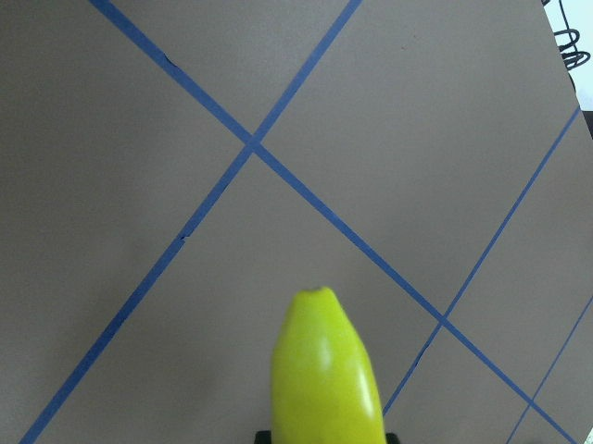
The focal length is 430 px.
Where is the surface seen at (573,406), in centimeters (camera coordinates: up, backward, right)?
(-41.0, -95.7, 61.9)

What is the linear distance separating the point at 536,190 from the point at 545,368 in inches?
15.54

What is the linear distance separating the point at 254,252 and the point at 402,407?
0.358 metres

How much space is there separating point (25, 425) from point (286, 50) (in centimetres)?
38.0

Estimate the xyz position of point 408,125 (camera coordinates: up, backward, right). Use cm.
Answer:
(11.0, -47.9, 12.4)

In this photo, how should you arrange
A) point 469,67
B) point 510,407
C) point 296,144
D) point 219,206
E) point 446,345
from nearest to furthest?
point 219,206 → point 296,144 → point 469,67 → point 446,345 → point 510,407

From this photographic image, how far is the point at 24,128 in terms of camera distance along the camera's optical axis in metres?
0.293

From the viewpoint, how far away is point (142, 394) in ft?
1.280

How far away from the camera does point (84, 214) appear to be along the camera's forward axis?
0.327m

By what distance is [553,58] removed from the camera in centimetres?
59.2

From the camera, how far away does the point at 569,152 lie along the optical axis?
674 mm

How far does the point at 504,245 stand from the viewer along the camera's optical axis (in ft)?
2.111

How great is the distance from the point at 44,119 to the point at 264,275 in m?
0.229

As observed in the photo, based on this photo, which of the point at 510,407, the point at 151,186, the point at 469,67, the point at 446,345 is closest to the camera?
the point at 151,186

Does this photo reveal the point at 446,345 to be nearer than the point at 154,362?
No

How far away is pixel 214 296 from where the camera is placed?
40.4 cm

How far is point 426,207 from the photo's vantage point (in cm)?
53.0

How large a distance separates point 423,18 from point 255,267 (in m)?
0.315

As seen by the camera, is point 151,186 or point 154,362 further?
point 154,362

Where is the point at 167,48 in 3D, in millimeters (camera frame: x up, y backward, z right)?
(134, -329, -99)

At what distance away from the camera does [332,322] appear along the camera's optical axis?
14.4 cm

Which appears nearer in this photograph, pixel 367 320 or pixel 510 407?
pixel 367 320

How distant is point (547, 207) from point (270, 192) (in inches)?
19.77
